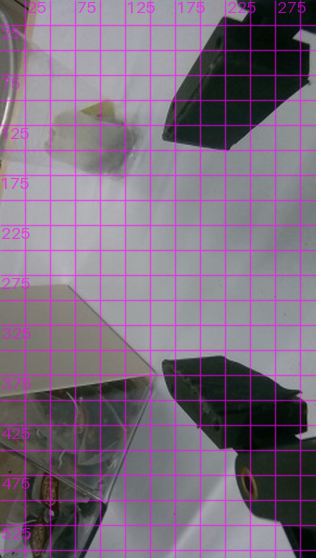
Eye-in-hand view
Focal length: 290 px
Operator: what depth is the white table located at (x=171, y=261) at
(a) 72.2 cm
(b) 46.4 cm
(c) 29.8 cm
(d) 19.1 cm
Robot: (d)
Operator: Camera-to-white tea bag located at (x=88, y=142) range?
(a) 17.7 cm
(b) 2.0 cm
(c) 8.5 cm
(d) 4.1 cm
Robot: (a)
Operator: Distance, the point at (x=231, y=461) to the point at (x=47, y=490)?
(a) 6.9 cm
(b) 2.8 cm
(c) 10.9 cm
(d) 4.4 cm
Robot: (c)
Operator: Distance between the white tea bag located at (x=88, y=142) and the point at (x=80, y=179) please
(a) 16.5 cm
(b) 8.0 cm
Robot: (b)
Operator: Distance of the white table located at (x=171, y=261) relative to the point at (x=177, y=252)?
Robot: 0.7 cm
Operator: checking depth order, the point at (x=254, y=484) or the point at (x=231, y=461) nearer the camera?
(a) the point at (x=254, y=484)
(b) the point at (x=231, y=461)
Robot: (a)
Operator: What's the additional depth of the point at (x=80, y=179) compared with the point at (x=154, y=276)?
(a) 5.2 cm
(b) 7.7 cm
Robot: (a)
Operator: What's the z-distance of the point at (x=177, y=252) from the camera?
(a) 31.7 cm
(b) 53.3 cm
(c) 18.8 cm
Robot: (c)
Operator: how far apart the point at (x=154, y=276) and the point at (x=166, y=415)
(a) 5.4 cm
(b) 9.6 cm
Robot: (b)
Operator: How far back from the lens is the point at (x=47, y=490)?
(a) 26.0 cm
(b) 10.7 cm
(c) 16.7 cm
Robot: (c)
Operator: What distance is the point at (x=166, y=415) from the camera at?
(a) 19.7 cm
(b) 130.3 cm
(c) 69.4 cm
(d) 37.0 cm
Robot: (a)
